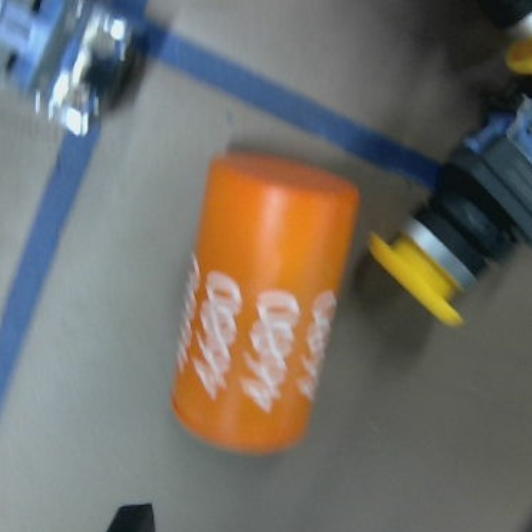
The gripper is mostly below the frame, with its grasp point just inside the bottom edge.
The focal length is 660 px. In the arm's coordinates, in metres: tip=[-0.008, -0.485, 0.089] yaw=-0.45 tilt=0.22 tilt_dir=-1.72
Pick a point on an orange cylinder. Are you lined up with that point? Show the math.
Orange cylinder: at (278, 217)
Spot straight below the gripper: (318, 354)
Gap right in the picture ≈ -0.013 m
Gap up in the picture ≈ 0.065 m
Picture right, in the arm's axes = (cos(yaw), sin(yaw)) = (cos(-0.45), sin(-0.45)) = (0.900, -0.435)
Picture up, in the arm's axes = (-sin(yaw), cos(yaw)) = (0.435, 0.900)
Move = gap right · picture right + gap up · picture up = -0.013 · (0.900, -0.435) + 0.065 · (0.435, 0.900) = (0.017, 0.064) m
Goal = tip + move = (-0.008, -0.485) + (0.017, 0.064) = (0.009, -0.421) m
Length of the move = √(0.017² + 0.064²) = 0.066 m
Lined up (within 0.02 m)? 0.066 ≥ 0.02, so no
